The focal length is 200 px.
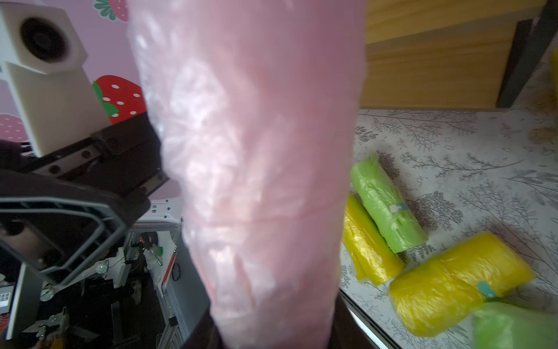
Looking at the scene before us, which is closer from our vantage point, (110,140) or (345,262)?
(110,140)

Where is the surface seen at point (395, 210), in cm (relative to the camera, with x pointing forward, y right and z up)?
(27.9, 17.3, -5.3)

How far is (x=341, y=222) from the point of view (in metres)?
0.071

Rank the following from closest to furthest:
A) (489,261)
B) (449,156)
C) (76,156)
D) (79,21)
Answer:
(76,156), (489,261), (449,156), (79,21)

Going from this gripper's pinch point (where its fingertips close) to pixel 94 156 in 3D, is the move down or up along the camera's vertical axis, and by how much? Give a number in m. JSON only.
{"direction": "up", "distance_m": 0.061}

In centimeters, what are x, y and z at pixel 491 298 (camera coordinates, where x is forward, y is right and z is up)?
(21.6, 23.9, -13.2)

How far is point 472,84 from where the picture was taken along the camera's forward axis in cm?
27.8

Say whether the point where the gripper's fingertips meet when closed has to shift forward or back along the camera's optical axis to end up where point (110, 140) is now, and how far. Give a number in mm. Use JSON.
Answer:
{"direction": "forward", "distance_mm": 51}

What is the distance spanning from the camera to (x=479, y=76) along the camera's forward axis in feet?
0.905

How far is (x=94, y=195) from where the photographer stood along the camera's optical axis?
10.5cm

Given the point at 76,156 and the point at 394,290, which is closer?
the point at 76,156

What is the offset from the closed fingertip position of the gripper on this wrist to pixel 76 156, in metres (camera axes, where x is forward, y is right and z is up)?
(0.036, -0.134, 0.059)

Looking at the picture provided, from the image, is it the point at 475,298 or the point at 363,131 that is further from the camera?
the point at 363,131

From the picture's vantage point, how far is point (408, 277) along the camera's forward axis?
26.5 cm

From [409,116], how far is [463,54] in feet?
0.335

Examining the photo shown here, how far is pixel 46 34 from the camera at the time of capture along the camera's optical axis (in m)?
0.118

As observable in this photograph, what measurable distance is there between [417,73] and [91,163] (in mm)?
439

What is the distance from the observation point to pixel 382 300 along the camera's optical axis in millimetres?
314

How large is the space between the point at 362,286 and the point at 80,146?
402mm

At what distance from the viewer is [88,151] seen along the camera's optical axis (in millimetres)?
138

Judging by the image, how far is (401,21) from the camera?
0.193 metres

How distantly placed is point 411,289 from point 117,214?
32.5 cm

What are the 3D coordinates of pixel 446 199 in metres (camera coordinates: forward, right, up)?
(0.284, 0.249, -0.039)

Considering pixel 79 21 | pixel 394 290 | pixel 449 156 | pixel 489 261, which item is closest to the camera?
pixel 489 261

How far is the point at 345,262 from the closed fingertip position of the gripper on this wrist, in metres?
0.312

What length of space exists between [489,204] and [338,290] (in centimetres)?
31.2

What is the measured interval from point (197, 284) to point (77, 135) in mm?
641
